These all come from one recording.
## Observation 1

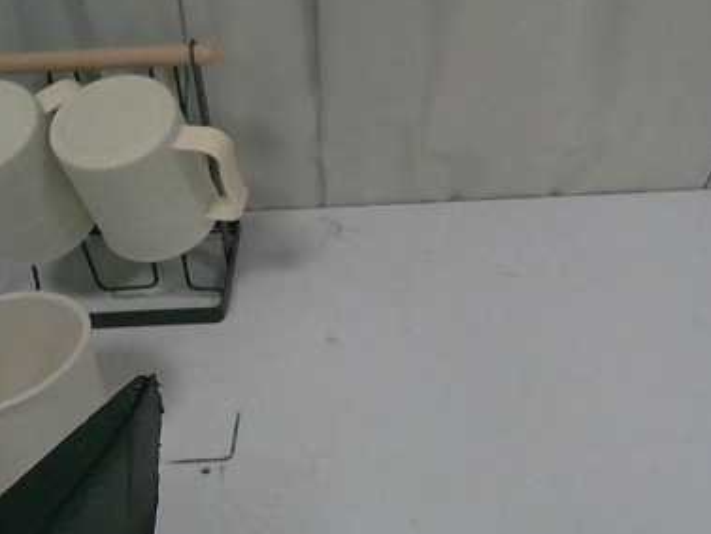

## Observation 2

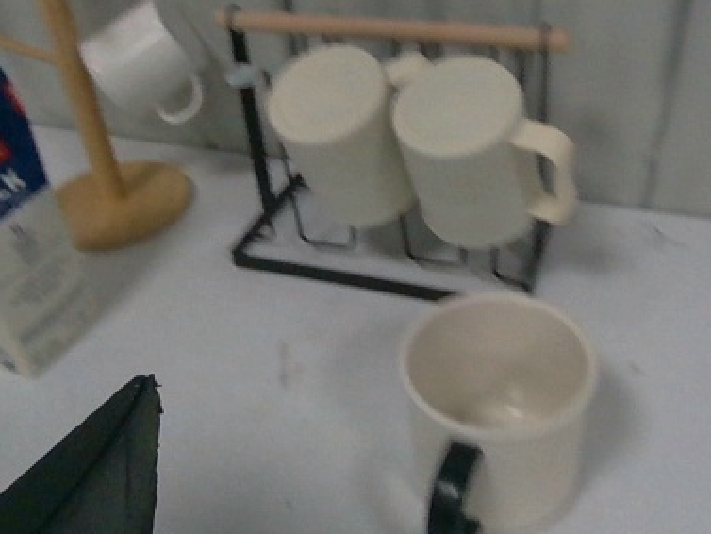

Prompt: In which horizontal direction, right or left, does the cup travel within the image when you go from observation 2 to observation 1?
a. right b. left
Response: b

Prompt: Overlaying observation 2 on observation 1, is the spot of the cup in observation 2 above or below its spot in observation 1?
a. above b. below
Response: b

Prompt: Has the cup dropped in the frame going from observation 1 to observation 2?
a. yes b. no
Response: a

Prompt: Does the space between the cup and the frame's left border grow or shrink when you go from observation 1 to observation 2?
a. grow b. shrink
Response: a

